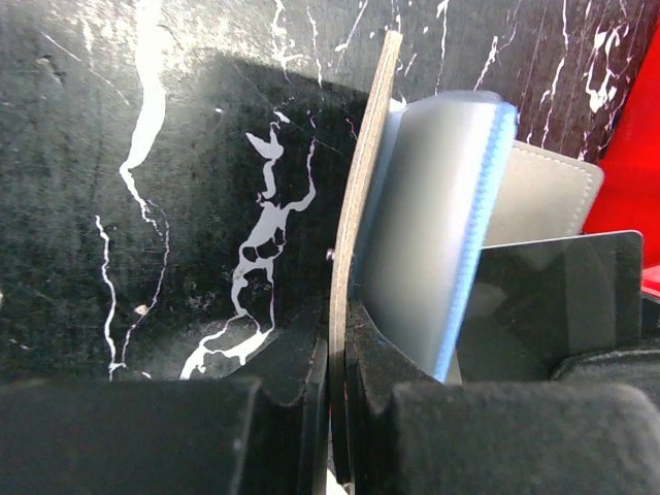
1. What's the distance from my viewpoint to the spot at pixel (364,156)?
0.106 m.
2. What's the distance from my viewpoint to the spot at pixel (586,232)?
0.252 m.
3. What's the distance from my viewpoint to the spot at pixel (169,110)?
0.126 m.
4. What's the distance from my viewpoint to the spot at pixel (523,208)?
0.167 m.
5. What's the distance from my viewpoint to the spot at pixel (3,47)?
0.104 m.
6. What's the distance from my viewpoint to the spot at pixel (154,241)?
0.135 m.
